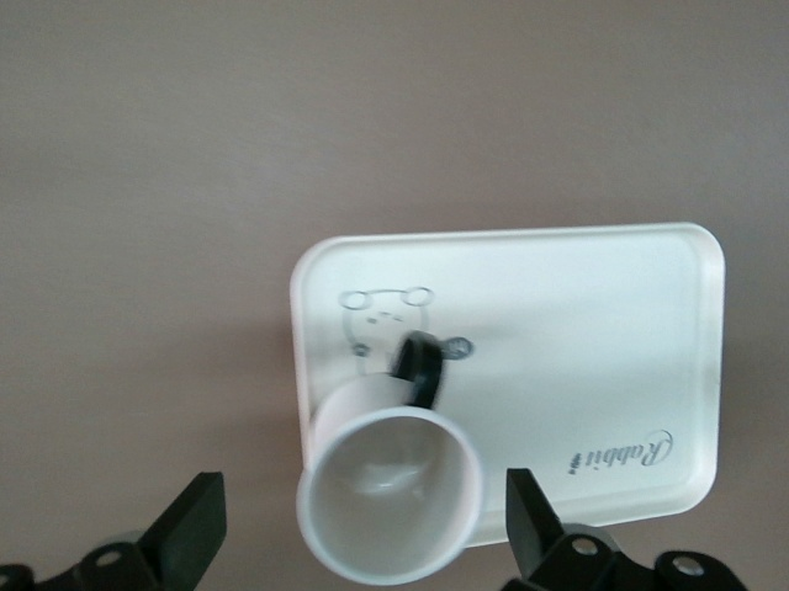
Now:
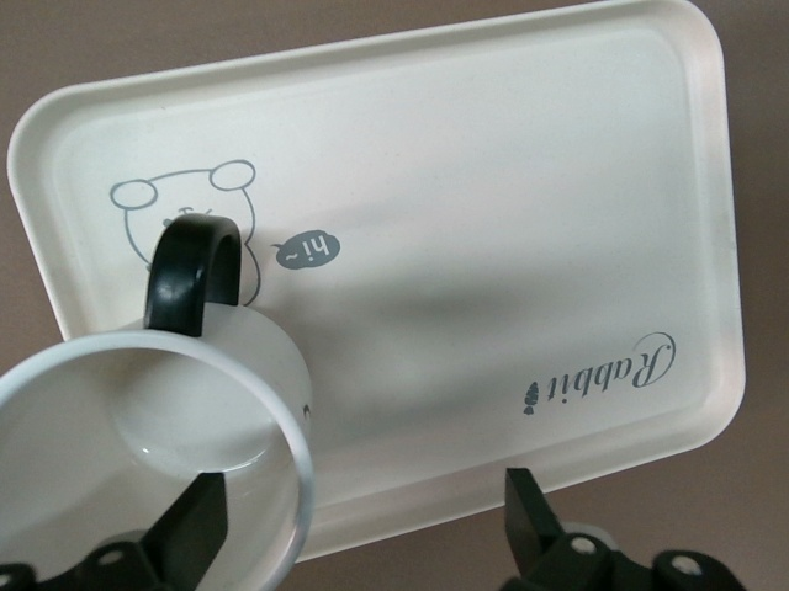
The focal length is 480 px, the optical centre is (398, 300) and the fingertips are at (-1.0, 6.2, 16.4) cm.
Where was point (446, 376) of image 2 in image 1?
[523, 441]
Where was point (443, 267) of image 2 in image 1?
[533, 370]
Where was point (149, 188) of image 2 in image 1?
[364, 298]
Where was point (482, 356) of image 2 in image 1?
[547, 431]
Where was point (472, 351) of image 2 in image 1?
[542, 427]
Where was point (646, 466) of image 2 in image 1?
[644, 521]
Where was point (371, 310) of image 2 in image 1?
[484, 392]
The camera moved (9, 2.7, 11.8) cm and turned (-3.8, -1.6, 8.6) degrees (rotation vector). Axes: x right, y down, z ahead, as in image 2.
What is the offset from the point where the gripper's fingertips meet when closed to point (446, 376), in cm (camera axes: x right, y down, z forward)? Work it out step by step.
Same point in image 1: (523, 441)
Lens distortion: small
Corrected for the turn = (523, 441) rotated by (3.8, 1.6, -8.6) degrees = (553, 387)
Shift in x = 553 - 446 = 107 px
Pixels from centre = 553 - 398 = 155 px
Depth = (focal length · move right - pixels from centre · move ahead) / shift = (480 · 9 - 155 · 11.8) / 107 = (4320 - 1829) / 107 = 2491 / 107 = 23.3 cm
Right of the camera = (x - centre x) · depth / focal length = (446 - 398) · 23.3 / 480 = 2.3 cm
Down from the camera = (y - centre y) · depth / focal length = (376 - 300) · 23.3 / 480 = 3.7 cm
From the fingertips = (right, down, depth) - fingertips = (2.3, 3.7, 23.3) - (-1.0, 6.2, 16.4) = (3.3, -2.5, 6.9) cm
Between the fingers? no
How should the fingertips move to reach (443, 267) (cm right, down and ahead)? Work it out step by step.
Same point in image 1: (533, 370)
Lens distortion: small
Corrected for the turn = (533, 370) rotated by (3.8, 1.6, -8.6) degrees = (553, 316)
Shift in x = 553 - 443 = 110 px
Pixels from centre = 553 - 398 = 155 px
Depth = (focal length · move right - pixels from centre · move ahead) / shift = (480 · 9 - 155 · 11.8) / 110 = (4320 - 1829) / 110 = 2491 / 110 = 22.6 cm
Right of the camera = (x - centre x) · depth / focal length = (443 - 398) · 22.6 / 480 = 2.1 cm
Down from the camera = (y - centre y) · depth / focal length = (267 - 300) · 22.6 / 480 = -1.6 cm
From the fingertips = (right, down, depth) - fingertips = (2.1, -1.6, 22.6) - (-1.0, 6.2, 16.4) = (3.1, -7.8, 6.2) cm
Between the fingers? no
